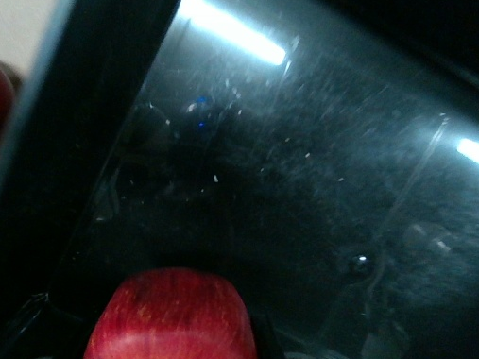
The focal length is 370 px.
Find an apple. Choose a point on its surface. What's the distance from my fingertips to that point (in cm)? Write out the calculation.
Where the fingertips would meet: pixel (176, 332), depth ≈ 16.4 cm
Apple: pixel (170, 352), depth ≈ 11.2 cm
Forward = object depth - fingertip depth = 11.2 - 16.4 = -5.2 cm
Right of the fingertips ≈ 0.1 cm
Down from the fingertips ≈ -1.4 cm
Distance = √(forward² + right² + down²) = √((-5.2)² + 0.1² + (-1.4)²) = 5.4 cm
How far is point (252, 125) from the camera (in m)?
0.185
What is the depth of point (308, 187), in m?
0.195
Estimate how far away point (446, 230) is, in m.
0.199
